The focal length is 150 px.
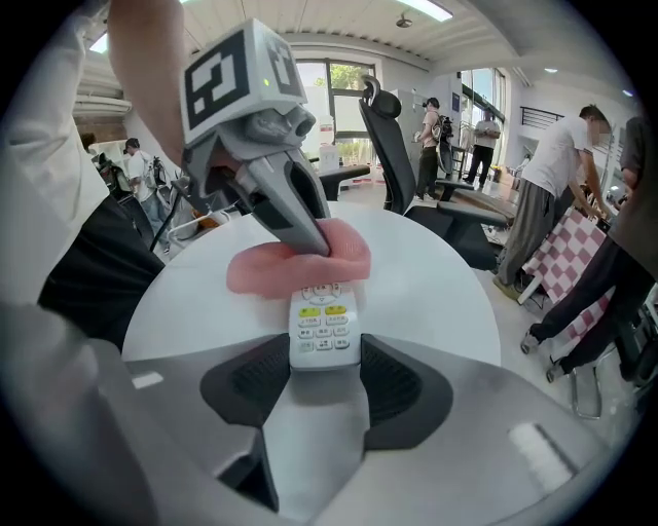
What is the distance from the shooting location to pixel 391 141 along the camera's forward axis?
0.584 meters

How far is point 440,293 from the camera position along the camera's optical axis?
0.482 feet

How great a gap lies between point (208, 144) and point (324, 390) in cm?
18.9

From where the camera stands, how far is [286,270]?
0.129m

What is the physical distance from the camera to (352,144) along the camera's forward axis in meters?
2.743

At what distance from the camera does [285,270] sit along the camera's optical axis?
0.130 metres

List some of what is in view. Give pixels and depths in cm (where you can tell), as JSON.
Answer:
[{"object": "white remote control", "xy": [324, 323], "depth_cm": 10.0}, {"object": "cloth", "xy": [278, 268]}]

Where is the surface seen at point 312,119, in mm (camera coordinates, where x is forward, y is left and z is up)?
(104, 13, 116)

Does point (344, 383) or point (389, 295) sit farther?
point (389, 295)

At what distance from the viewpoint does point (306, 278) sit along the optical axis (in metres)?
0.127

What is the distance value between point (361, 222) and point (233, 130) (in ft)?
0.797

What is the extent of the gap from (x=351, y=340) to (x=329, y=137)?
2807 mm

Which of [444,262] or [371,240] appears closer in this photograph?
[444,262]

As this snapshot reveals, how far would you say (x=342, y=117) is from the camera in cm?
236.5

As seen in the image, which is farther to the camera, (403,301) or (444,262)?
(444,262)

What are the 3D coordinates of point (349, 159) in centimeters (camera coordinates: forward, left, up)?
(293.3, -44.7, 208.3)

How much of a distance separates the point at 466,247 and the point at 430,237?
1.531ft

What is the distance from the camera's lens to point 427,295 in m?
0.148
